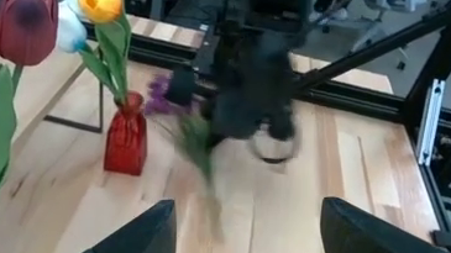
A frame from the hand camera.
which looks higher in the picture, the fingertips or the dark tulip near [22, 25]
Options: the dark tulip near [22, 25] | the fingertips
the dark tulip near [22, 25]
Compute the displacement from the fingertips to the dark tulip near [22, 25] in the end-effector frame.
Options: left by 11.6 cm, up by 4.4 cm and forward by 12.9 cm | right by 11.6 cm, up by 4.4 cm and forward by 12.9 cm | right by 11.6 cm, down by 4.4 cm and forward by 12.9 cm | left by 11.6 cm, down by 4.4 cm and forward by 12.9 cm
left by 11.6 cm, up by 4.4 cm and forward by 12.9 cm
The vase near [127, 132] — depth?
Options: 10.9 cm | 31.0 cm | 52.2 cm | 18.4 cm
52.2 cm
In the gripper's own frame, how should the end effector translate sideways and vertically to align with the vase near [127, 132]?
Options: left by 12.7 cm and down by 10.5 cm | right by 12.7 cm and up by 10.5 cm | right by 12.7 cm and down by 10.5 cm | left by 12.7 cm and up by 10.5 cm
left by 12.7 cm and down by 10.5 cm
